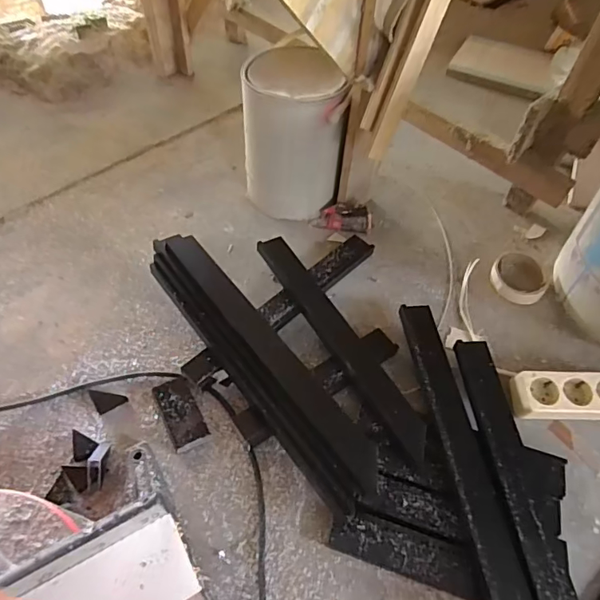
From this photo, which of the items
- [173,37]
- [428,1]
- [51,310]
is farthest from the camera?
[173,37]

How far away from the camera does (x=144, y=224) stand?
84.3cm

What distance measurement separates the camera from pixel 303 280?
746 mm

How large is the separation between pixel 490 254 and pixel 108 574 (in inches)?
27.98

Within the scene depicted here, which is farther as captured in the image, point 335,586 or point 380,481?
point 380,481

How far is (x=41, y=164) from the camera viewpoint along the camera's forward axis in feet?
2.986

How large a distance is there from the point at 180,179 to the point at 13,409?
49.2cm

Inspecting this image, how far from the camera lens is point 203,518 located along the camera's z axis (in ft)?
1.875

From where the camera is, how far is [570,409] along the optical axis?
645mm

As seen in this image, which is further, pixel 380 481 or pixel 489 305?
pixel 489 305

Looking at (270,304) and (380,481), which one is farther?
(270,304)

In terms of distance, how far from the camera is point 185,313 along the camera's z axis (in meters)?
0.696

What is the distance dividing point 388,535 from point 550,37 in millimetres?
1289

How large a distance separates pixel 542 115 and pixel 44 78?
954mm

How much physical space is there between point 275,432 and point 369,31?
52.7 centimetres

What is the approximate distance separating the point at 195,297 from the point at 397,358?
0.301m

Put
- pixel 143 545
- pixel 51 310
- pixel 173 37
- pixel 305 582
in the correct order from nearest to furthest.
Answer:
pixel 143 545
pixel 305 582
pixel 51 310
pixel 173 37

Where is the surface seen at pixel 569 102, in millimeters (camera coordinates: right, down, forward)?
(405, -297, 731)

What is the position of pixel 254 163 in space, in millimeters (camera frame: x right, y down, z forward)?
(-77, -232, 816)

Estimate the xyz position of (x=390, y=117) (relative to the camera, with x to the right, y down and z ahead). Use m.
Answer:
(0.124, -0.250, 0.662)

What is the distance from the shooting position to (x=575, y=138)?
746mm

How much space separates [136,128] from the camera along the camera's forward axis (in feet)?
3.267

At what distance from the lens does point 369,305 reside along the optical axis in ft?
2.497
